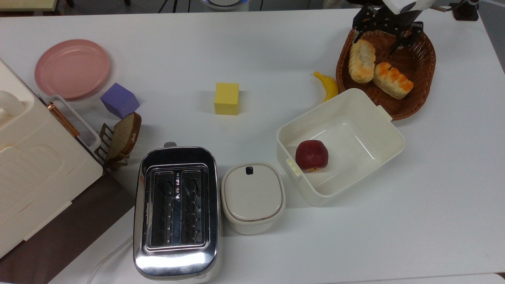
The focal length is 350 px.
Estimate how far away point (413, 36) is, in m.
0.804
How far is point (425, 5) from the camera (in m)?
0.701
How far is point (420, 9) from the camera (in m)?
0.725
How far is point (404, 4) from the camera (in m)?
0.666
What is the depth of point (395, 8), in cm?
67.5
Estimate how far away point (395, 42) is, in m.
0.854
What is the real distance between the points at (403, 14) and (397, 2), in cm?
7.5
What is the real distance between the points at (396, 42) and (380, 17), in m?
0.099
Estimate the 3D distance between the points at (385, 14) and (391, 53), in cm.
13.3
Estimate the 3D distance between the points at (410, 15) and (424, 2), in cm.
4.6
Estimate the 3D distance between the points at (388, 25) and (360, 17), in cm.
6.4
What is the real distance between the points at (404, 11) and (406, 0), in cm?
6.1
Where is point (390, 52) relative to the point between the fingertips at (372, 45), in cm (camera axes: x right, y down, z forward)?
4.1, 1.8, -1.0
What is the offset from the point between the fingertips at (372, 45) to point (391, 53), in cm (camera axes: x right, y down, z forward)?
4.3, 2.0, -0.9
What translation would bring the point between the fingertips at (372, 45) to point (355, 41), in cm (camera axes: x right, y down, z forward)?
-4.7, -0.7, -1.3
